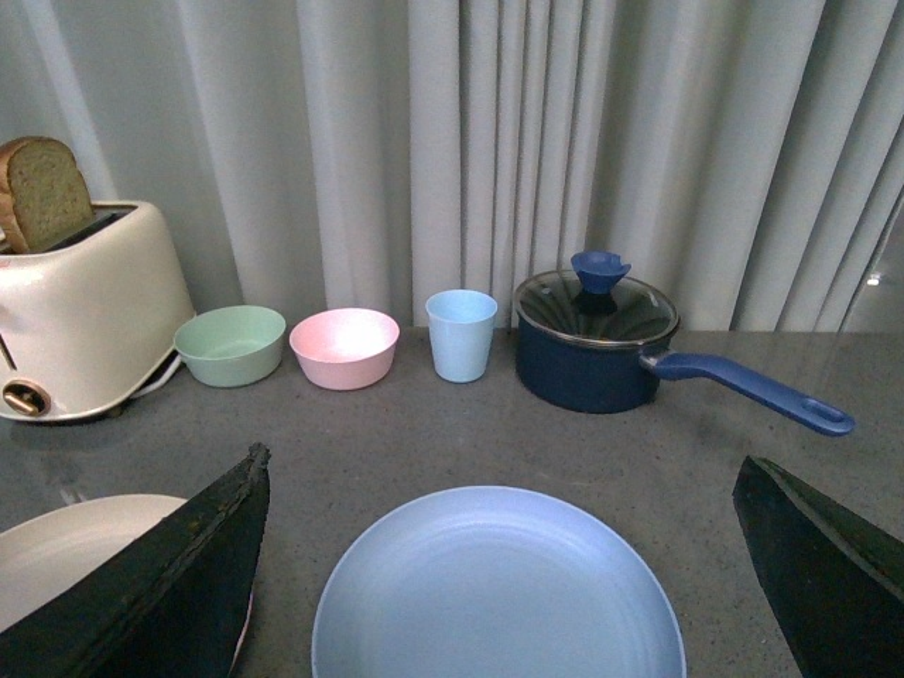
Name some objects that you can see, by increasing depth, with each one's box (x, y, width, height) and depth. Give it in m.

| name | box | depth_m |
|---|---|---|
| beige plate | [0, 494, 185, 137] | 0.390 |
| light blue plate | [312, 487, 374, 191] | 0.391 |
| cream toaster | [0, 202, 195, 220] | 0.498 |
| bread slice | [0, 137, 93, 117] | 0.520 |
| dark blue saucepan | [516, 251, 339, 185] | 0.523 |
| light blue cup | [425, 290, 72, 93] | 0.564 |
| pink bowl | [290, 308, 110, 82] | 0.648 |
| green bowl | [174, 305, 113, 82] | 0.655 |

